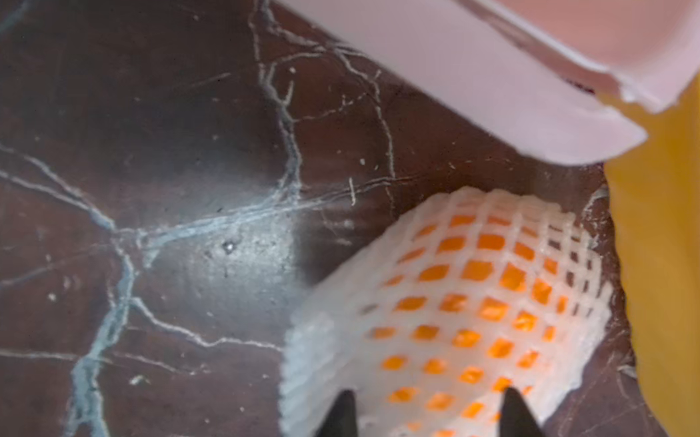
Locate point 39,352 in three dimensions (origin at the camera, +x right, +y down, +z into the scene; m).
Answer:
(-0.093, 0.037, 0.163)

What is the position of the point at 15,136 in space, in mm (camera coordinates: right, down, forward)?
(-88, -22, 136)

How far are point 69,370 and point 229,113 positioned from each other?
0.308 feet

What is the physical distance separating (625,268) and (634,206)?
0.123 ft

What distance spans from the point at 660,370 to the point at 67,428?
208mm

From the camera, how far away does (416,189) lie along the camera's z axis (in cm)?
15.2

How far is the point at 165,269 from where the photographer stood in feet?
0.510

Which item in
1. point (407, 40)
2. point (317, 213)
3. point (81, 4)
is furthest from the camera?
point (317, 213)

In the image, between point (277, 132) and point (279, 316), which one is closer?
point (277, 132)

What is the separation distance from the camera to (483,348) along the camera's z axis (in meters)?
0.107

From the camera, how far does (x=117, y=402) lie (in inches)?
6.82

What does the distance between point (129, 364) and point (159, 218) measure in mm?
50

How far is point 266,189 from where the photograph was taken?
0.148 metres

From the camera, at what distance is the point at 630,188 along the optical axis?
132mm

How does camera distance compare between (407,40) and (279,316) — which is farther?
(279,316)

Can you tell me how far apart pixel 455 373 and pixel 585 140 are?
6.3 cm

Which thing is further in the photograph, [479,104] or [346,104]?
[346,104]

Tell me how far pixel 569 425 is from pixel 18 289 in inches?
8.42

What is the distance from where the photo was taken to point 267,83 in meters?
0.135

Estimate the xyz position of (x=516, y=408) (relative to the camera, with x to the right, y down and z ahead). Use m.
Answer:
(0.033, 0.034, 0.087)

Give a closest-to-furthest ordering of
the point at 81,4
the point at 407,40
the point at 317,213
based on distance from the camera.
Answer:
the point at 407,40 → the point at 81,4 → the point at 317,213

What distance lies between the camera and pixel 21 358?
0.163m

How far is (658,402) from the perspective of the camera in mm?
174
